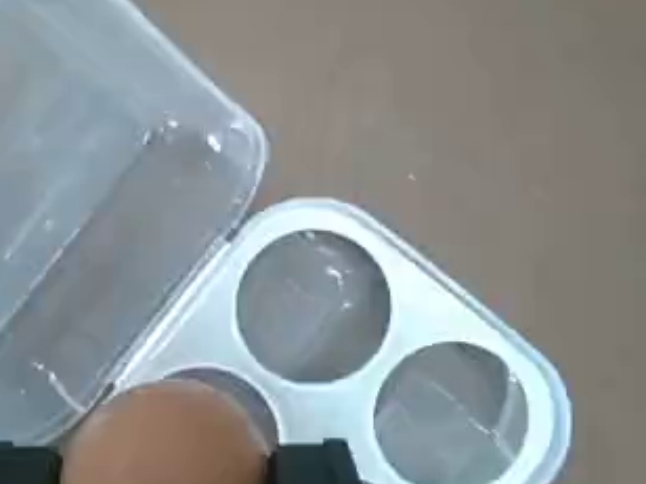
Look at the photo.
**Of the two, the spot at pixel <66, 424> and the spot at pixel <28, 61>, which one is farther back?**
the spot at pixel <66, 424>

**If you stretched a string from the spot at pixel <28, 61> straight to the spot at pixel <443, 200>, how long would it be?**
13.7 centimeters

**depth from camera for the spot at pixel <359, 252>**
21.8 centimeters

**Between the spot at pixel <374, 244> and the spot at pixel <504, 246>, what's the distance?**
5.3 centimeters

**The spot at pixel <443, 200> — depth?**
24.6 centimeters

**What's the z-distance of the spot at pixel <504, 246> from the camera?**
24.9 centimeters

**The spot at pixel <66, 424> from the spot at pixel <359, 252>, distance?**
8.8 centimeters

